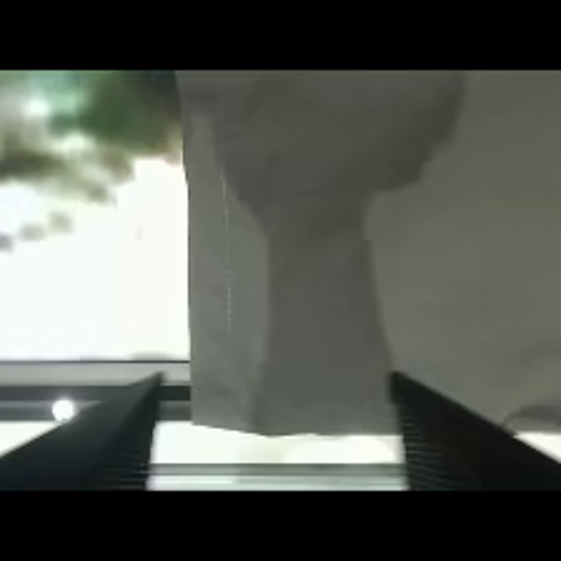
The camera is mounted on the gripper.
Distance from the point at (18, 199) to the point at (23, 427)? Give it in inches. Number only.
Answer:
4.9
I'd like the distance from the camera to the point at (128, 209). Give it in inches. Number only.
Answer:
10.9
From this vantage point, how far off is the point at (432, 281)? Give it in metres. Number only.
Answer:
0.262
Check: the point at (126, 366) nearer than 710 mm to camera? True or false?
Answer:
True
